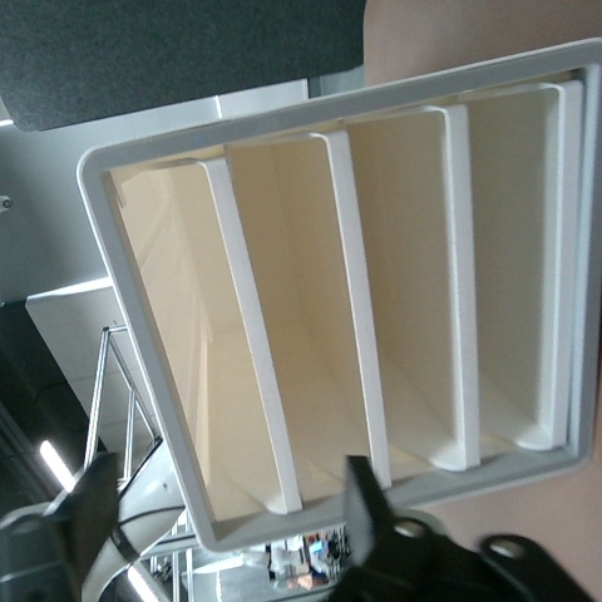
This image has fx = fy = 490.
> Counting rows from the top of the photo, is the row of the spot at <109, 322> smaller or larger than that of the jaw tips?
smaller
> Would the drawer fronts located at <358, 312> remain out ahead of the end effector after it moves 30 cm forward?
nope
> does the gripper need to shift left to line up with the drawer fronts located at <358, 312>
nope
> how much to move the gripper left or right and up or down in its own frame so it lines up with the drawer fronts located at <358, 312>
7.0 cm right and 4.6 cm up
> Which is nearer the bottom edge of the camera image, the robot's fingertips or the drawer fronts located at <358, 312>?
the robot's fingertips
